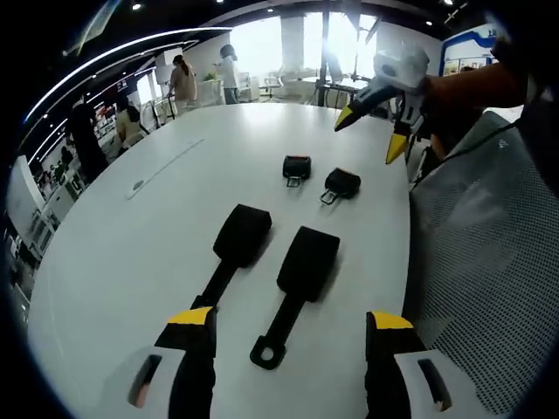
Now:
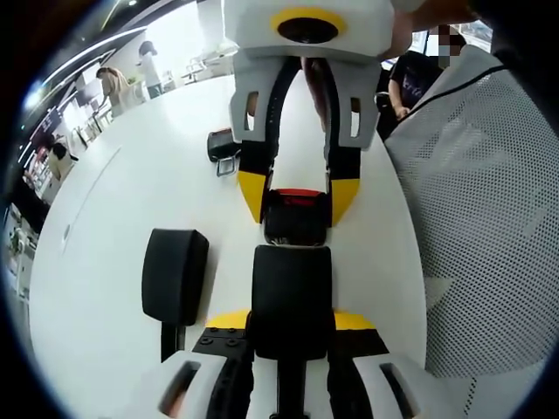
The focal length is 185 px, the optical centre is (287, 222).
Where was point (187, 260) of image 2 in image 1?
[254, 230]
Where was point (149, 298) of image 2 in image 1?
[221, 243]
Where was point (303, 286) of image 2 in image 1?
[315, 258]
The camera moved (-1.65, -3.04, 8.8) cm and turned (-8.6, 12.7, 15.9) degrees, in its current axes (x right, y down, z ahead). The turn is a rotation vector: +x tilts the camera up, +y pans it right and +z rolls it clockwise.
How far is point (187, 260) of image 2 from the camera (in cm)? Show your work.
Same point in image 1: (254, 230)
Lens distortion: too large to triangulate
Estimated depth ≈ 11.0 cm
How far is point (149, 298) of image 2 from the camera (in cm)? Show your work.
Same point in image 1: (221, 243)
Lens distortion: too large to triangulate
Estimated depth ≈ 9.2 cm
